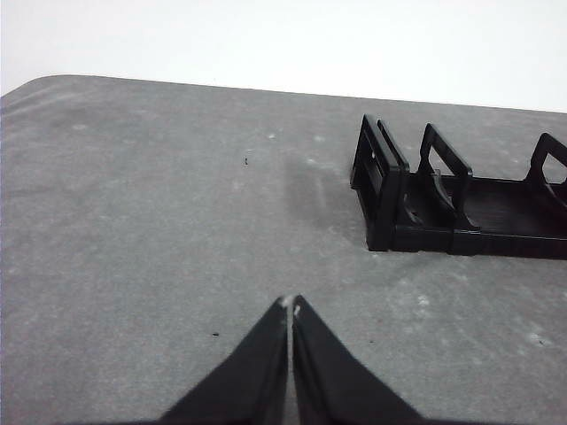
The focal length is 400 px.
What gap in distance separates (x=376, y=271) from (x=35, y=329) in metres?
0.238

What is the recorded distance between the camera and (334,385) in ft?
0.248

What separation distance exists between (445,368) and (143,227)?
0.254 metres

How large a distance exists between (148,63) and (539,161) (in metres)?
0.602

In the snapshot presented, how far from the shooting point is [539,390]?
0.242 meters

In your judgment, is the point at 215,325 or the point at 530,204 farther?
the point at 530,204

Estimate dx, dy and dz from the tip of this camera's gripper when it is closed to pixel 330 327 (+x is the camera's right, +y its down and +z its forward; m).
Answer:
(0.026, 0.047, 0.146)

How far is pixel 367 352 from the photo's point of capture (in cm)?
25.4

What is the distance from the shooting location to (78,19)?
0.651 m

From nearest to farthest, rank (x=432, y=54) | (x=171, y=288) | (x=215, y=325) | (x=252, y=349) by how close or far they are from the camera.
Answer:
(x=252, y=349)
(x=215, y=325)
(x=171, y=288)
(x=432, y=54)

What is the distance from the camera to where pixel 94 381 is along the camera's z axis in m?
0.223

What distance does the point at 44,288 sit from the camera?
0.910 feet

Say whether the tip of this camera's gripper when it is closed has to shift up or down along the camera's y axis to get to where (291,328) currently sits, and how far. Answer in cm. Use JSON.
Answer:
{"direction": "down", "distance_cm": 2.5}

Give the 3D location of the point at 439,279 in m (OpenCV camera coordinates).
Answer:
(0.118, 0.053, 0.320)

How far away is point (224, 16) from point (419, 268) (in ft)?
1.735

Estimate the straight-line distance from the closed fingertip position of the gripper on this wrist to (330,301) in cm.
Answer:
17.2

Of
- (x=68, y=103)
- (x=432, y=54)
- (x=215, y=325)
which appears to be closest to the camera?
(x=215, y=325)

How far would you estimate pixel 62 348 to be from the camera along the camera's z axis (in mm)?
239

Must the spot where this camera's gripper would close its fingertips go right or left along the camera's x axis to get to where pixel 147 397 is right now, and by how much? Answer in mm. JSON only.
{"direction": "left", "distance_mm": 78}

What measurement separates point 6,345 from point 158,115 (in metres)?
0.393

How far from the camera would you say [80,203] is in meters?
0.367

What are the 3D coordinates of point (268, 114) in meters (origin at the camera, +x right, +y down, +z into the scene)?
(-0.032, -0.148, 0.606)

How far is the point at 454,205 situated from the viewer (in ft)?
1.156

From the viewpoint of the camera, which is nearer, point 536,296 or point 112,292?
point 112,292

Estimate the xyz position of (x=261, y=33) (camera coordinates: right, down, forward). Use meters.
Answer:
(-0.047, -0.296, 0.664)

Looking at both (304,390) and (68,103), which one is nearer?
(304,390)

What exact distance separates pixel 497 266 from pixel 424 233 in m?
0.067
